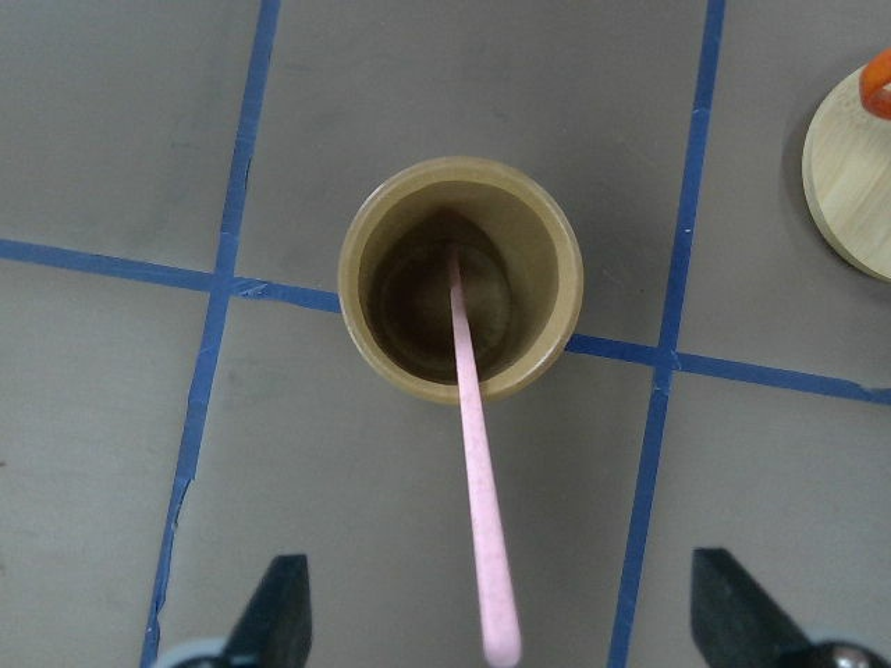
### For a straight-on approach to the cup located at <478, 205>, what lateral and vertical repositioning does the gripper need first?
Options: 0.1 centimeters to the left; 9.7 centimeters up | 0.1 centimeters to the left; 9.7 centimeters down
0.1 centimeters to the left; 9.7 centimeters up

### How far must you still advance to be level with the cup located at <478, 205>?
Options: 5.6 centimeters | 10.0 centimeters | 18.0 centimeters | 3.1 centimeters
10.0 centimeters

### Straight-line distance, gripper fingertips to the pink chopstick?
Options: 2.1 centimeters | 3.2 centimeters
3.2 centimeters

